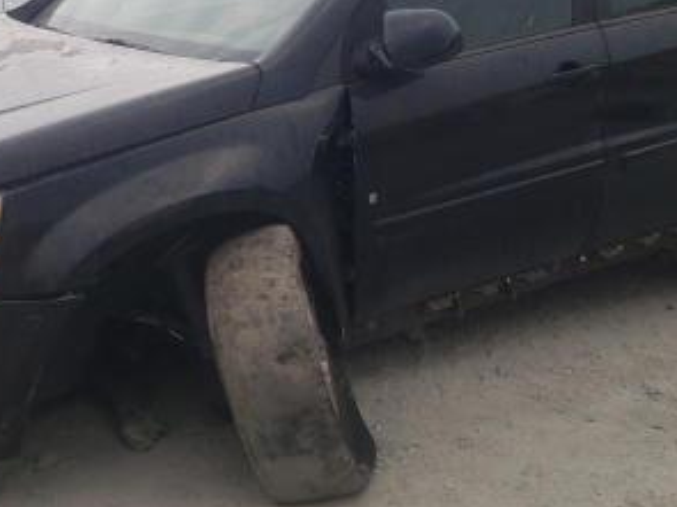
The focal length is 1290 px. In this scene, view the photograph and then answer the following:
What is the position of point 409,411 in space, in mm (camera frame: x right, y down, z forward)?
(238, 529, 4402)

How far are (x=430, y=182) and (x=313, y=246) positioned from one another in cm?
50

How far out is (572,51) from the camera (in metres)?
4.51

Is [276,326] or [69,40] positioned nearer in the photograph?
[276,326]

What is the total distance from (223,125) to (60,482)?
1149mm

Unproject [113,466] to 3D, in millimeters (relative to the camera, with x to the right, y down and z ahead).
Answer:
(-676, 639, 3917)

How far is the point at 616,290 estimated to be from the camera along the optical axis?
570cm

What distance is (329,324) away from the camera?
400 cm

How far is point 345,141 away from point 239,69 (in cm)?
39

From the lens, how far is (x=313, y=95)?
12.7 ft

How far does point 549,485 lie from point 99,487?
52.5 inches

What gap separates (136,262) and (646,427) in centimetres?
183

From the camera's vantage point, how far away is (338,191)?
3.93 m

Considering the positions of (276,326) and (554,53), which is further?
(554,53)

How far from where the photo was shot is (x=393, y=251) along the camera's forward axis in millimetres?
4080

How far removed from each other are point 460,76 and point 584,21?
0.67 meters

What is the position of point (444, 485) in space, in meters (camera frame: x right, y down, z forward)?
(0.31, 0.69, 3.93)

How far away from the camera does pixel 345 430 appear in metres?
3.72

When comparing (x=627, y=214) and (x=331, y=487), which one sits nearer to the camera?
(x=331, y=487)

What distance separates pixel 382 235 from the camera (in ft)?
13.3

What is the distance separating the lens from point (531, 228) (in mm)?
4478
